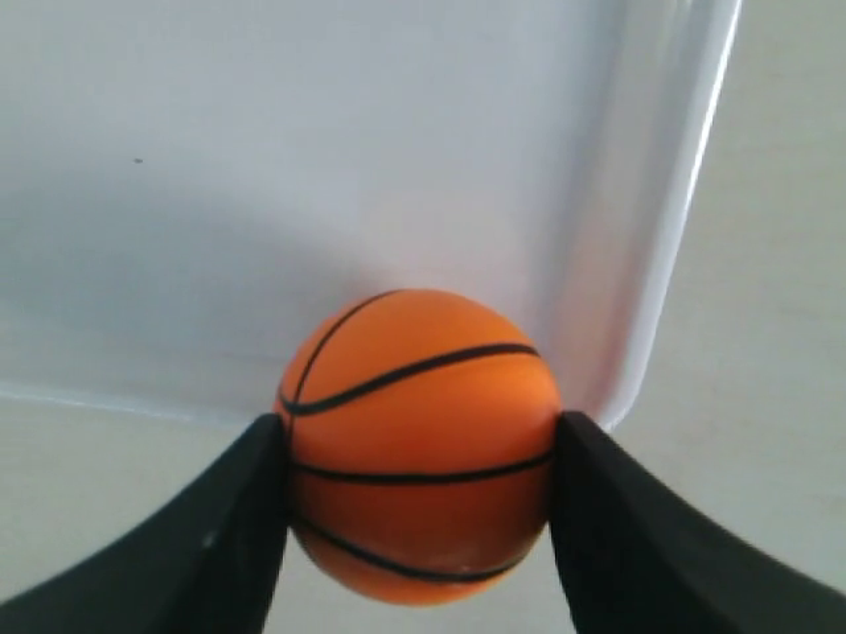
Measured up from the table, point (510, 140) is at 0 cm.
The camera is 14 cm above the table.
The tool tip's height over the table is 5 cm.
